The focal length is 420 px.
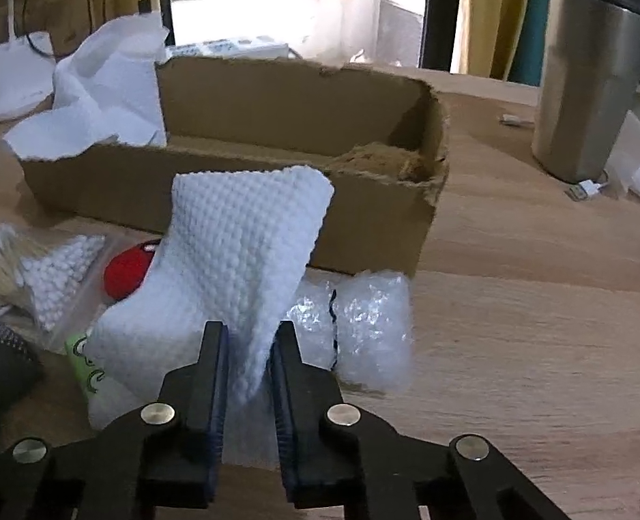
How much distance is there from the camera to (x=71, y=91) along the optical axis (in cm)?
19.8

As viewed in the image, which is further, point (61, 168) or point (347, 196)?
point (61, 168)

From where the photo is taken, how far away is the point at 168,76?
0.938ft

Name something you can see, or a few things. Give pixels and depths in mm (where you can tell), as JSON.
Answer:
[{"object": "cardboard box", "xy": [253, 166]}, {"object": "steel tumbler", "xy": [591, 77], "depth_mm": 240}, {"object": "counter", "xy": [526, 357], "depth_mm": 190}, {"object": "white textured cloth", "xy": [236, 254], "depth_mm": 131}, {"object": "green tissue pack", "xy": [86, 357]}]

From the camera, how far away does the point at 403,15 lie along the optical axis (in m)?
2.106

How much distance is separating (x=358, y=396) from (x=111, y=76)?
269 millimetres

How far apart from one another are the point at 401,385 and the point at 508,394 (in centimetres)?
5.3

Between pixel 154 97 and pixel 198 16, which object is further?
pixel 198 16

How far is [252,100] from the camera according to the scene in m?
0.288

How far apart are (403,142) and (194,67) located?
0.163 meters

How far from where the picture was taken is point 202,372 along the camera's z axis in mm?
92

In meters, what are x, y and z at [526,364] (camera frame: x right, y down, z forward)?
(0.104, 0.053, 0.187)

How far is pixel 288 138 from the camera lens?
30.1 centimetres

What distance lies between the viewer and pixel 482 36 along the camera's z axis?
2.690 ft

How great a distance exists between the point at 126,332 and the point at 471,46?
3.168 feet

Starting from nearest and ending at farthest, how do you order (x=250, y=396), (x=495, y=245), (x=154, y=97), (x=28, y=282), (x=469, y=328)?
1. (x=250, y=396)
2. (x=28, y=282)
3. (x=469, y=328)
4. (x=495, y=245)
5. (x=154, y=97)

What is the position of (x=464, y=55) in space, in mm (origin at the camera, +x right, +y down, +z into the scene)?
(357, -462, 865)

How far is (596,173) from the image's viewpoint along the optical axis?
0.963 feet
